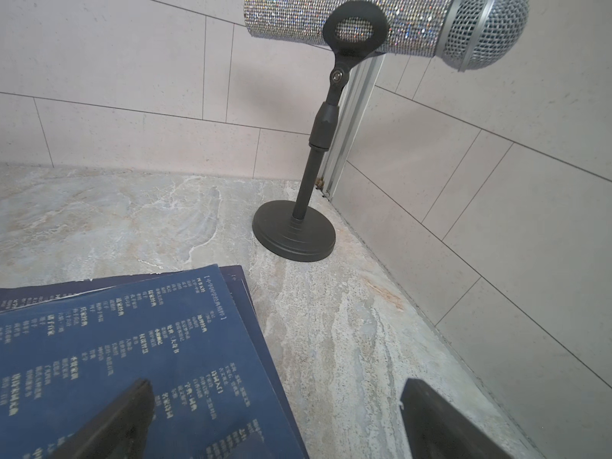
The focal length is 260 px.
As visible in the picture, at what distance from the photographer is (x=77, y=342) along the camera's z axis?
137 millimetres

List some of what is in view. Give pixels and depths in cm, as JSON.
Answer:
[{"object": "black stand", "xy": [293, 235], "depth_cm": 33.2}, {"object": "glittery microphone", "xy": [414, 28], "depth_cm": 20.5}, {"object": "navy books", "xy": [98, 349], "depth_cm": 13.9}]

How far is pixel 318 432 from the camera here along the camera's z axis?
17.8 cm

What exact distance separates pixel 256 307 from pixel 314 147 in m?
0.17

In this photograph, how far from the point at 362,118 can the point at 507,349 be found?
1.106 feet

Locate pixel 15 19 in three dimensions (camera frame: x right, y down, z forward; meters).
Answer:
(-0.324, -0.219, 0.259)

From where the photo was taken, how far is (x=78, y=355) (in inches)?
5.23

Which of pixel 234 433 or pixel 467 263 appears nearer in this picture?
pixel 234 433

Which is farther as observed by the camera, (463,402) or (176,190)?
(176,190)

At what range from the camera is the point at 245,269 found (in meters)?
0.28

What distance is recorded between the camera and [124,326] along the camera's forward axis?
0.15 metres

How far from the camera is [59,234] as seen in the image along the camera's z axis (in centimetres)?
24.3

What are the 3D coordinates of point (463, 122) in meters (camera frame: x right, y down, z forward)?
(0.170, -0.109, 0.308)

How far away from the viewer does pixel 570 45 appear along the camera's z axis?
0.783 ft

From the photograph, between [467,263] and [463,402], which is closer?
[463,402]

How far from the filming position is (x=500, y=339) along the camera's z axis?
0.924 feet

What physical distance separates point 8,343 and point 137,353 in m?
0.07

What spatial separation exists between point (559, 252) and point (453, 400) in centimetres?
14.9
